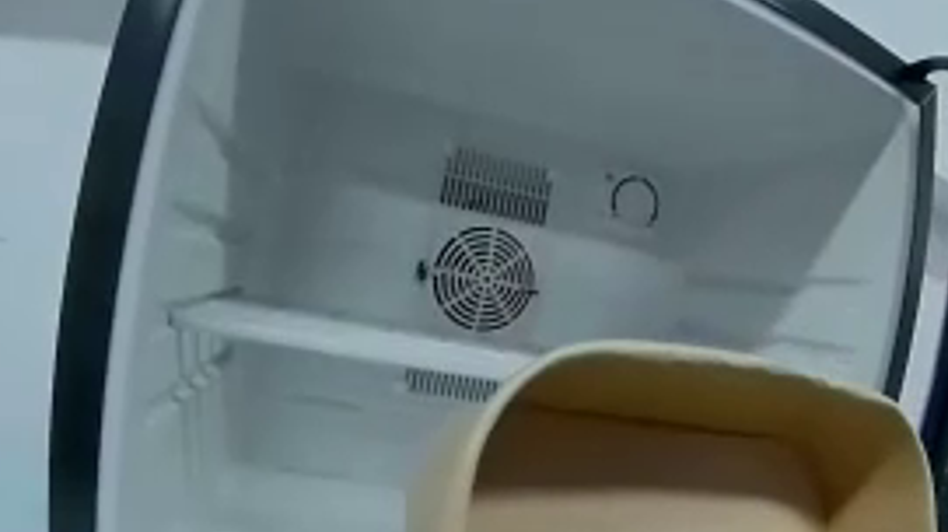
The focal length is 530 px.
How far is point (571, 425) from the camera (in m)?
0.139
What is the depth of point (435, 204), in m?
0.400
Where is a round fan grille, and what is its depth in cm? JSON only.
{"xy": [484, 271], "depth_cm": 40.9}
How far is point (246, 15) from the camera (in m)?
0.213
